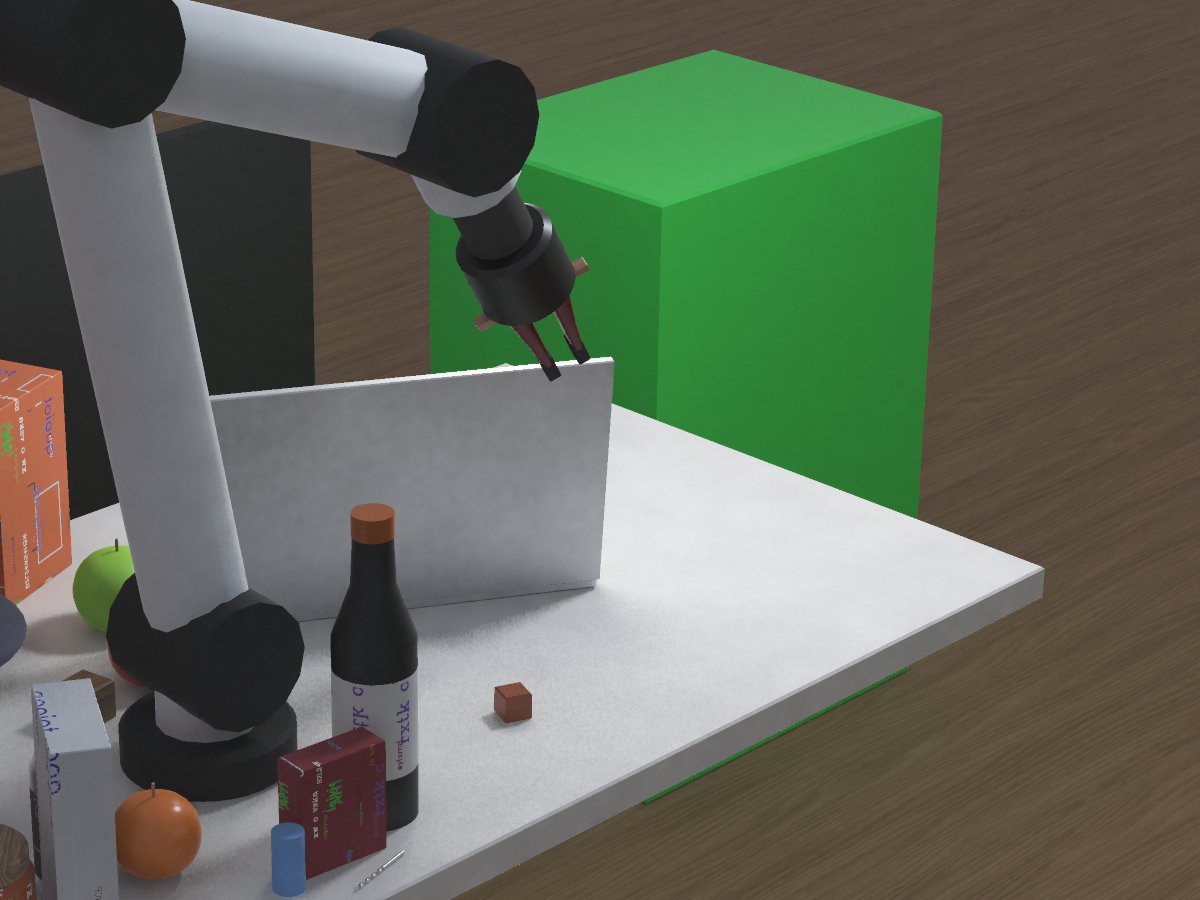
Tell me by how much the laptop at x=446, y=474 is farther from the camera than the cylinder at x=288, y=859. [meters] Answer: approximately 0.36 meters
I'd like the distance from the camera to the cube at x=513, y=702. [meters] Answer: approximately 2.37 meters
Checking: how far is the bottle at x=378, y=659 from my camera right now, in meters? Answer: approximately 2.18 meters
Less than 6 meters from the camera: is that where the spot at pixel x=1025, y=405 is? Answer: yep
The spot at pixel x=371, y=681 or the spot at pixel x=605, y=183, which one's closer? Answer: the spot at pixel x=371, y=681
